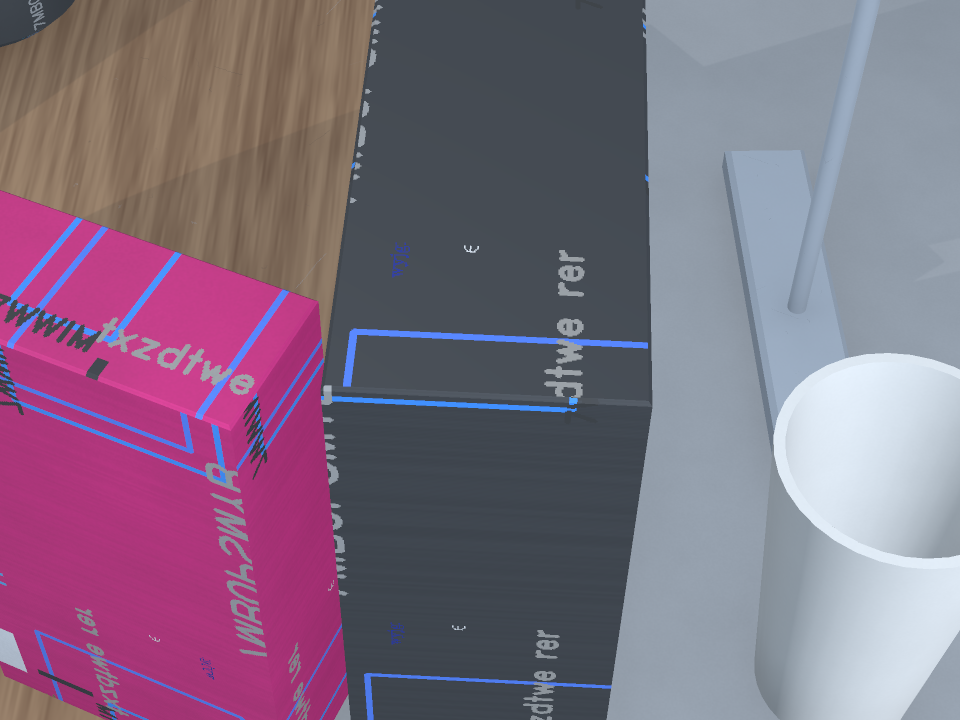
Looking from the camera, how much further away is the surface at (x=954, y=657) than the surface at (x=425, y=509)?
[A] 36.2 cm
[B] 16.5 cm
[B]
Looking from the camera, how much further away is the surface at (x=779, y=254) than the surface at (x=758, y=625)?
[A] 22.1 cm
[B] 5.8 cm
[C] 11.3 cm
[C]
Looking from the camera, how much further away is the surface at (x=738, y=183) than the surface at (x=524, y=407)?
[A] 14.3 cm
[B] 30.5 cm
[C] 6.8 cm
[B]
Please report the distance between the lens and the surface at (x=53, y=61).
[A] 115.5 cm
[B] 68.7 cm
[B]
